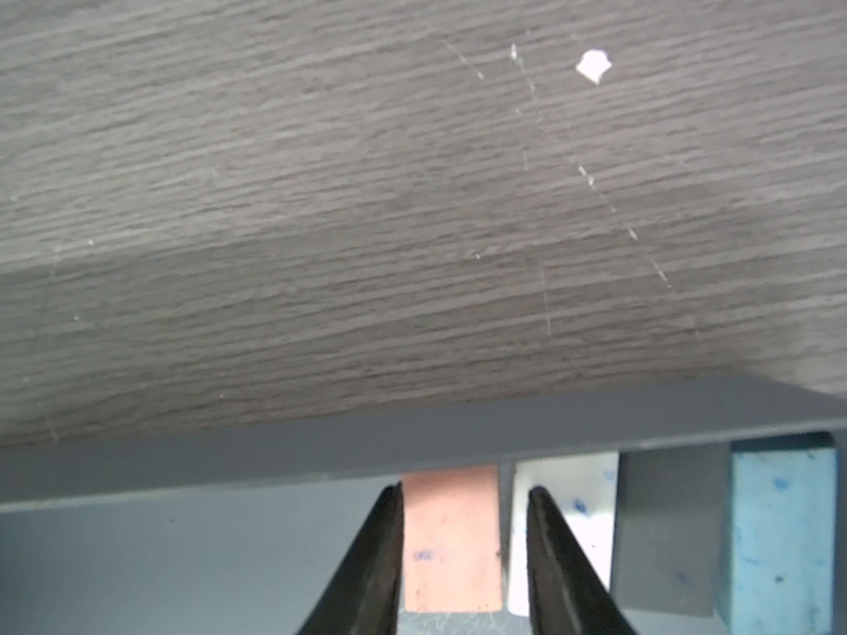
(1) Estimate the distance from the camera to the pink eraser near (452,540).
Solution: 10.3 centimeters.
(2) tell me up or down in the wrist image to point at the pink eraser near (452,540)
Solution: Down.
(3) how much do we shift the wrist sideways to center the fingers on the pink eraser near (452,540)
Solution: 0.7 centimeters left.
